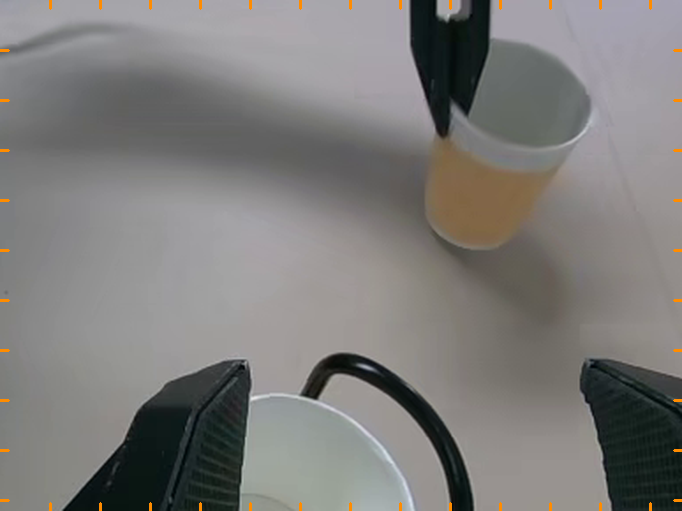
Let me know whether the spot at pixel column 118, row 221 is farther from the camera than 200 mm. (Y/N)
Y
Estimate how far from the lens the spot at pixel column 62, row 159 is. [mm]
350 mm
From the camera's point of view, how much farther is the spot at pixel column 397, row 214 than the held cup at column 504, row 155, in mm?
62 mm
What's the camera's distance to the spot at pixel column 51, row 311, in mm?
307 mm
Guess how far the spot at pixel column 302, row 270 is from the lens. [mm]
345 mm
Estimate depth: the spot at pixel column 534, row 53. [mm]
343 mm
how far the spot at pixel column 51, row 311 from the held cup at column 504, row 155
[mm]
214 mm
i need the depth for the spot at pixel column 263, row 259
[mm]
344 mm
